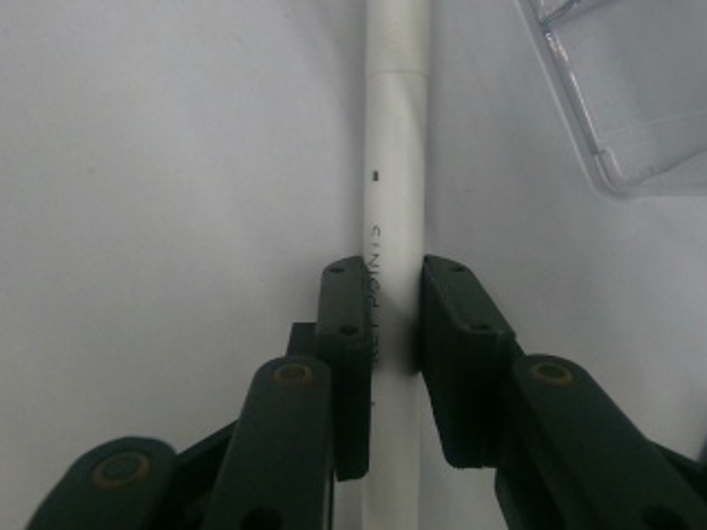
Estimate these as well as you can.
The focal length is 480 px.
the white pen seen at (394, 199) z distance from camera ... 8 centimetres
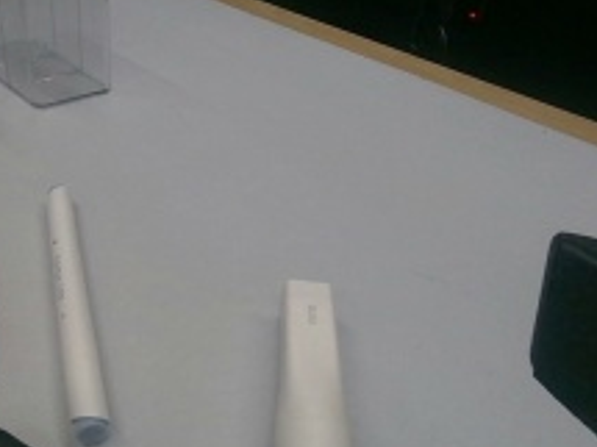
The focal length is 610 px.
the spot at pixel (429, 312) z distance from camera ... 27 centimetres
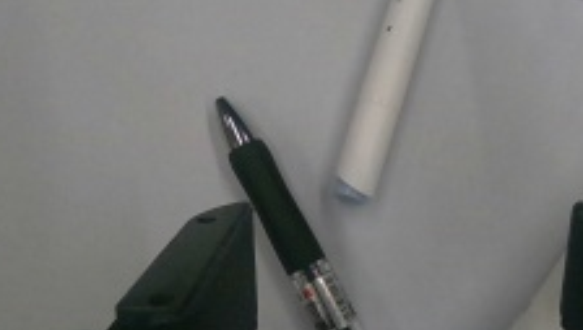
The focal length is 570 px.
the black pen seen at (334, 310) z distance from camera ... 15 centimetres
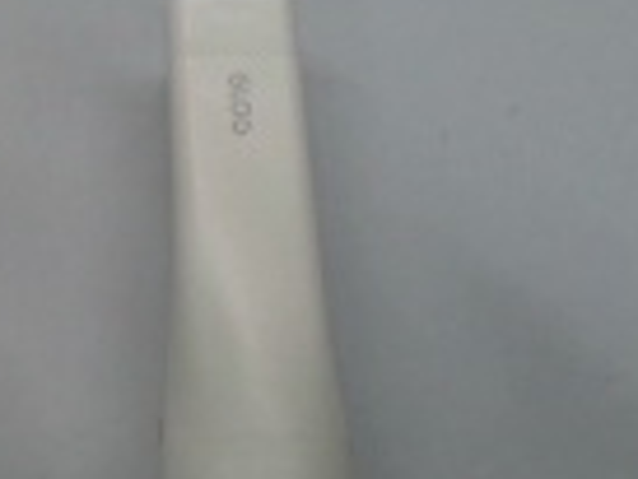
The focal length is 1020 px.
the spot at pixel (463, 360) z distance from camera ... 16 centimetres
